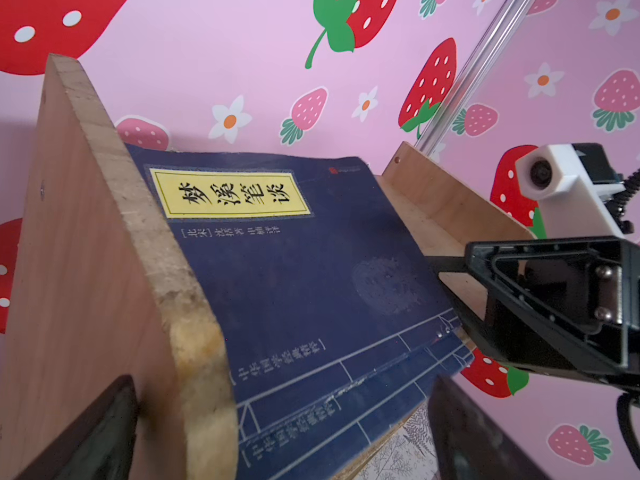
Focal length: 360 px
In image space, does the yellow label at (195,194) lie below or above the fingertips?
Above.
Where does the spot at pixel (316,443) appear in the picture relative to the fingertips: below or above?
Below.
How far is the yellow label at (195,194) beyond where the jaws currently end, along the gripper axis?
4.1 in.
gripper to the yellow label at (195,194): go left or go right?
Left.
